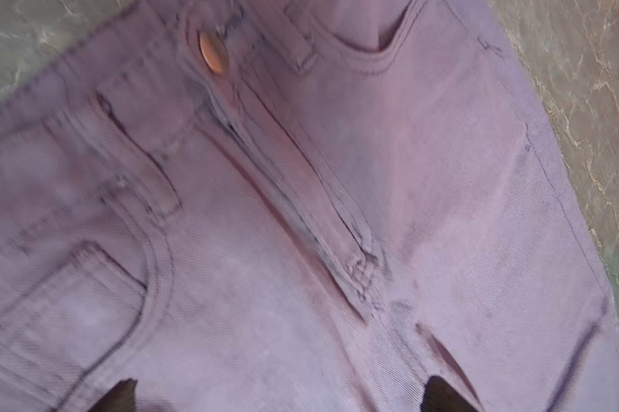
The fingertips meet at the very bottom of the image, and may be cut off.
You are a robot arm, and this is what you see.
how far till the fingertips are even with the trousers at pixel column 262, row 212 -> 97 millimeters ahead.
